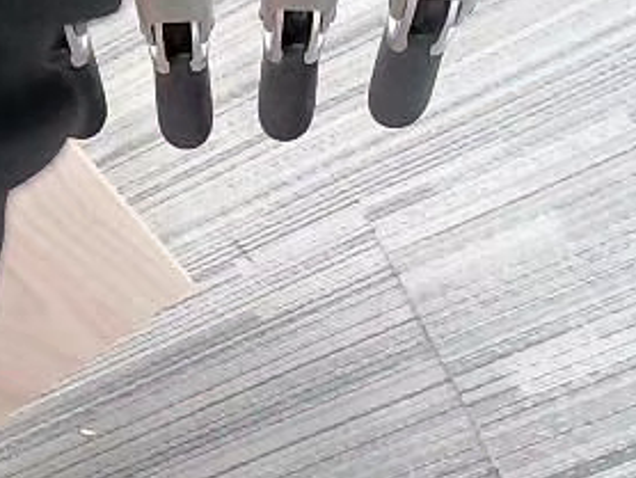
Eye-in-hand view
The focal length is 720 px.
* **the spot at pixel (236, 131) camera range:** 29.2 in
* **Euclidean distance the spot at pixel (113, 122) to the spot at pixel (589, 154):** 17.4 in
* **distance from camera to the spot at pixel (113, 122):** 30.2 in
